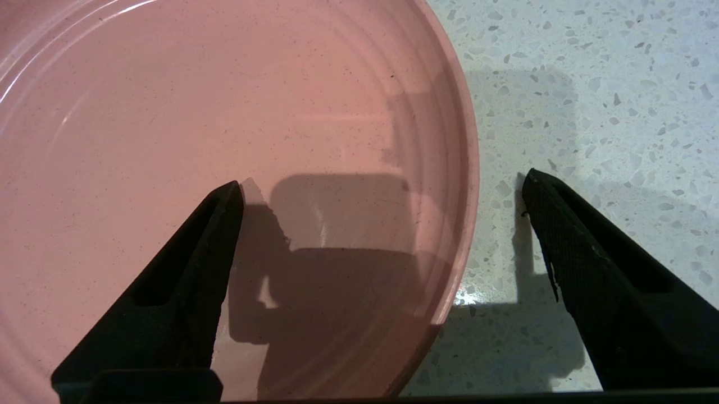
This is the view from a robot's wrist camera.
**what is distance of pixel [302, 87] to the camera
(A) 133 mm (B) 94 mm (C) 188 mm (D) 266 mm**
A

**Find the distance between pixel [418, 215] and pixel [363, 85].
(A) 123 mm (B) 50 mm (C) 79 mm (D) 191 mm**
B

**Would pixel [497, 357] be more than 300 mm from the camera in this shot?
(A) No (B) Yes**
A

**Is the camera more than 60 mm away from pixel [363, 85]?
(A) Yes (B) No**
A

